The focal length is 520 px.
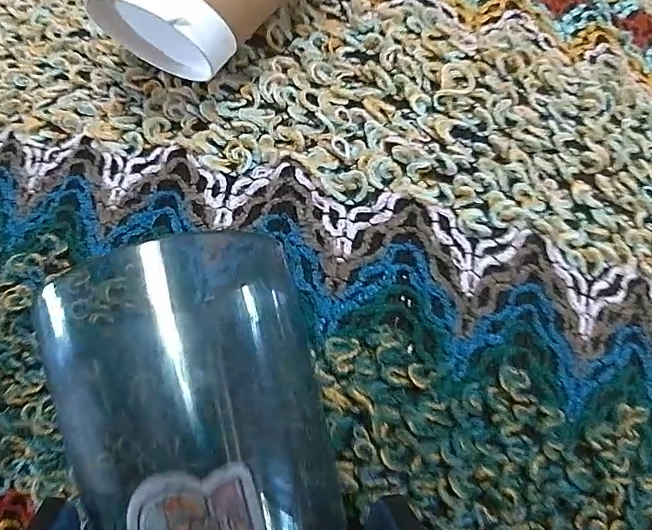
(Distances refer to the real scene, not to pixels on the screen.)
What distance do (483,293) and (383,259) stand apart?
32 mm

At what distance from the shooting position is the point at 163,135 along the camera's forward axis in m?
0.177

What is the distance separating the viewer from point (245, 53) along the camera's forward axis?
7.21 inches

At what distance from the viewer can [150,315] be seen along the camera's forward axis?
9.2 centimetres

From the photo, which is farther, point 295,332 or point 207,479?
point 295,332

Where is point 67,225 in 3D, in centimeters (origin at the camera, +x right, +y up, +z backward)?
(-9.0, 1.7, -16.9)

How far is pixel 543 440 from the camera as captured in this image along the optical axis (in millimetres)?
142

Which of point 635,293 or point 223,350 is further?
point 635,293

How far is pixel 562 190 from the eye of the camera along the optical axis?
16.3cm

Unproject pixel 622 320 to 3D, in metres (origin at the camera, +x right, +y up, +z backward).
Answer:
(0.098, -0.013, -0.150)

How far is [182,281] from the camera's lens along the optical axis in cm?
9.6

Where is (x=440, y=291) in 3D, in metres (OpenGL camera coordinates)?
(0.035, -0.007, -0.156)

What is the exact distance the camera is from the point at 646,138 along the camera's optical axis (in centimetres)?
16.6

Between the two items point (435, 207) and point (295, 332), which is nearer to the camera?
point (295, 332)

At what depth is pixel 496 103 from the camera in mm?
171

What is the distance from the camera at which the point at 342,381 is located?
150 millimetres

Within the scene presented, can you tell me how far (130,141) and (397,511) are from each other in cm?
15.0

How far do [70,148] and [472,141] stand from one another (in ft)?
0.475

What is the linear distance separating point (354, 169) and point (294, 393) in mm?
85

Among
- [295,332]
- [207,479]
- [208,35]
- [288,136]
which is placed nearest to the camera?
[207,479]

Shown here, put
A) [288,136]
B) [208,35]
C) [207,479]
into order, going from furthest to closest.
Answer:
[288,136]
[208,35]
[207,479]

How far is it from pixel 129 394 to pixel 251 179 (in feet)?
0.315

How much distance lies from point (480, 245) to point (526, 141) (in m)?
0.043
